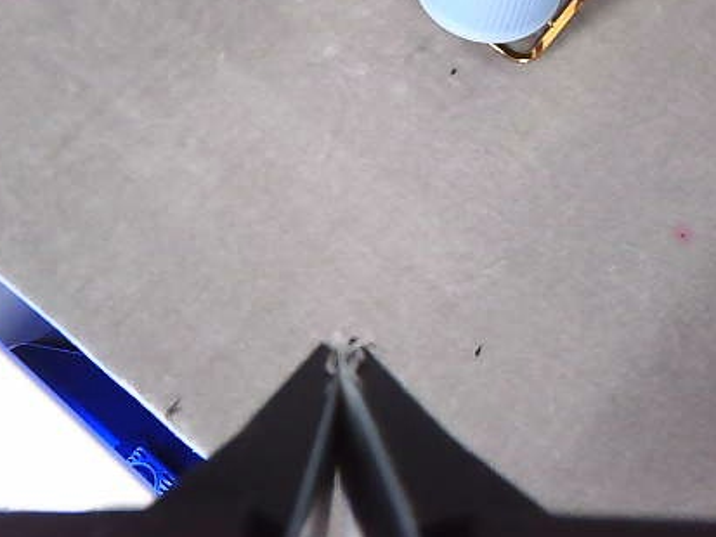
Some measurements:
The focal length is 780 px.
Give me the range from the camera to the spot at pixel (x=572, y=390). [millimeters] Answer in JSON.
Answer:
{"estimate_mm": 416}
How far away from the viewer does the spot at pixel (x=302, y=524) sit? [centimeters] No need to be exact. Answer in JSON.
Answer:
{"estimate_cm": 9}
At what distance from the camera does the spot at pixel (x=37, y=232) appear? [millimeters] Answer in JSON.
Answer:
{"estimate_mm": 426}
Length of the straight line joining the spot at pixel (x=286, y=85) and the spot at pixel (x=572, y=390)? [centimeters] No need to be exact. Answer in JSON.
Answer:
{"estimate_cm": 23}
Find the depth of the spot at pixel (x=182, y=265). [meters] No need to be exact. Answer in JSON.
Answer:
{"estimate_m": 0.43}
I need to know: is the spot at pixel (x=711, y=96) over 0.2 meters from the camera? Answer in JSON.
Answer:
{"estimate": true}
